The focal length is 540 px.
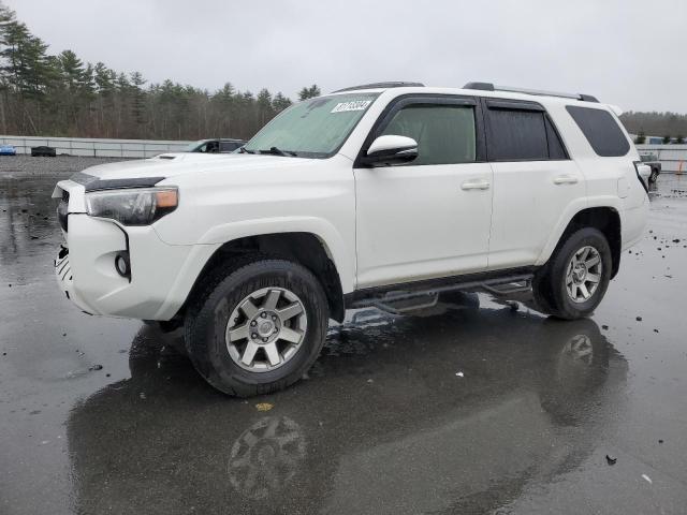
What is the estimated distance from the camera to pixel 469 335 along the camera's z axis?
4836 millimetres

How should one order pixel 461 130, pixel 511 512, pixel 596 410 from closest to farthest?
pixel 511 512
pixel 596 410
pixel 461 130

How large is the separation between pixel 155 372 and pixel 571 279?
3.79m

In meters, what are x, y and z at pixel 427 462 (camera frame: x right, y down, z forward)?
(0.44, 1.07, 2.81)

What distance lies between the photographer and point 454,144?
4215 millimetres

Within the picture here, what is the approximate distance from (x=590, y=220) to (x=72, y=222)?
4.55 m

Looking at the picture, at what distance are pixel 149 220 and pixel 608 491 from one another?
274 centimetres

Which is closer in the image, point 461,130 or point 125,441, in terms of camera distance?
point 125,441

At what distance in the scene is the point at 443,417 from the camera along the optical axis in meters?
3.29

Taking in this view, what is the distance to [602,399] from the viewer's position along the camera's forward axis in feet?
11.7

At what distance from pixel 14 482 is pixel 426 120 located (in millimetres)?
3430

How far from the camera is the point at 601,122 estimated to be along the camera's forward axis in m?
5.27

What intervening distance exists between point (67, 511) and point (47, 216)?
10317mm

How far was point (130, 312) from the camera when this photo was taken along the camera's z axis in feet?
10.3

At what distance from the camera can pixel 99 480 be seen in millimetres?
2607

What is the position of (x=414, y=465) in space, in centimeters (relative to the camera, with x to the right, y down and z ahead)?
(37, 107, 278)

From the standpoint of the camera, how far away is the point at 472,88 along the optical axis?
4.48 metres

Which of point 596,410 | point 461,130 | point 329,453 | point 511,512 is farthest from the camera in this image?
point 461,130

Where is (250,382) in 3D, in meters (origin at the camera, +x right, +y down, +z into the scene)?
(-0.59, 0.79, 3.41)

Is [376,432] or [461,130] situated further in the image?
[461,130]

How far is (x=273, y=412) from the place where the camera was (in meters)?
3.31

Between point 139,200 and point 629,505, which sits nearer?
point 629,505

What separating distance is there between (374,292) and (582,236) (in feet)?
7.64
